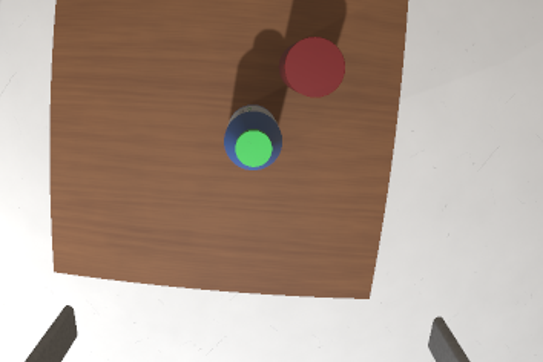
If the end effector should aim straight at the cylinder, what in-plane move is needed? Answer in cm. Tell me briefly.
The move is 4.7 cm right and 6.6 cm up.
How far does the spot at pixel (289, 210) sit to either side of the jaws? Answer in cm. Tell me briefly.
3.4 cm right or so.
How far in front of the tool tip does the bottle sit along the tool axis, ignoring sideways offset? Answer in cm. Tell me briefly.
Close to 27.0 cm.
